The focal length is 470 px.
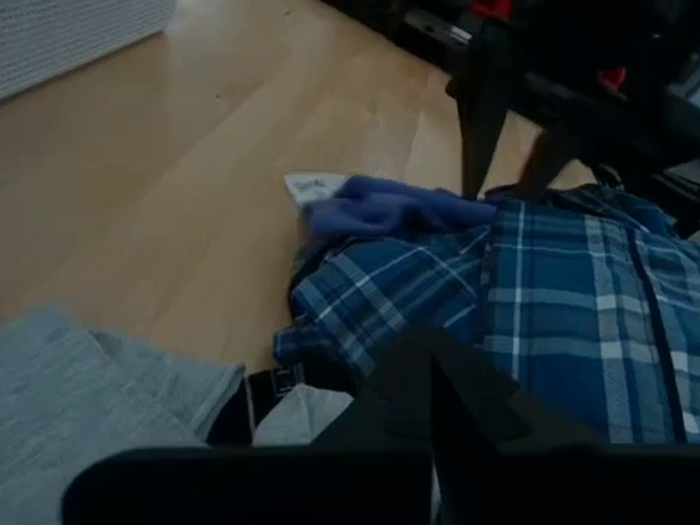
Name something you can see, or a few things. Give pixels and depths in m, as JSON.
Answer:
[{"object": "grey garment", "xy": [48, 394], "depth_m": 0.147}]

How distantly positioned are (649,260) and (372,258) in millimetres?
104

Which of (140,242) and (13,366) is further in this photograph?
(140,242)

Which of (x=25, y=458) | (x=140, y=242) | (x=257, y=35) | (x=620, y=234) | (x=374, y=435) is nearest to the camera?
(x=374, y=435)

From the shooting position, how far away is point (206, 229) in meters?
0.243

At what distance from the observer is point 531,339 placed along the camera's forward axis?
0.142m

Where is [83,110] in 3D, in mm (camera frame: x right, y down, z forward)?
(-144, -83, 269)

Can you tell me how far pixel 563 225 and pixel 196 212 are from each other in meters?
0.176

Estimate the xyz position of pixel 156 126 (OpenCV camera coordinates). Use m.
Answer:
(-0.112, -0.080, 0.285)

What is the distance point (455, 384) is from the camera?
75 millimetres

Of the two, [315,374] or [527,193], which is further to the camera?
[527,193]

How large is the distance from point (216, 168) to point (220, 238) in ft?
0.188

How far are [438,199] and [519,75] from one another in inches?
3.48

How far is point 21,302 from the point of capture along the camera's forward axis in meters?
0.179

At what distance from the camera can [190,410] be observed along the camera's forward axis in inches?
6.42

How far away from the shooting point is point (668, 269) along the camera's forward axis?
0.536 ft

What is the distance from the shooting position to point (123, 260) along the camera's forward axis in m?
0.210

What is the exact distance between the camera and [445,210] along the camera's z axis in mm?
198
